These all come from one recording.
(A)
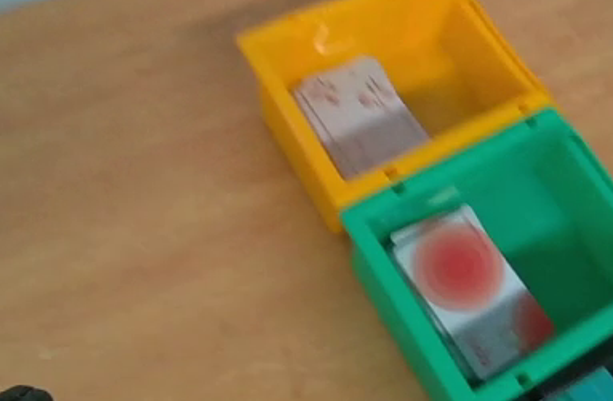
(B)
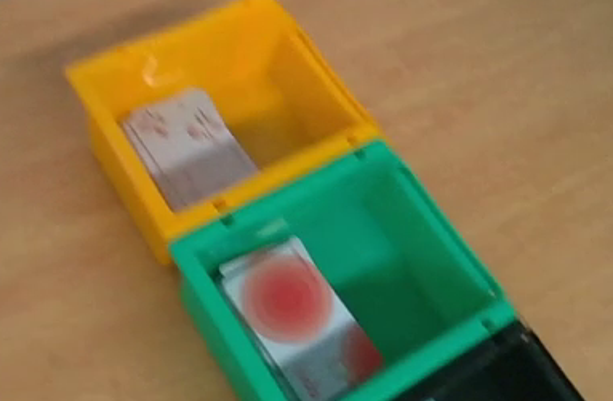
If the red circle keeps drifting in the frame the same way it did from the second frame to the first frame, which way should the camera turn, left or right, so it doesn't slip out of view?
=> right
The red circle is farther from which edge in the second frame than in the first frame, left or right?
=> right
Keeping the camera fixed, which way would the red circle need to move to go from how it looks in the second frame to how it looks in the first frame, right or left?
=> right
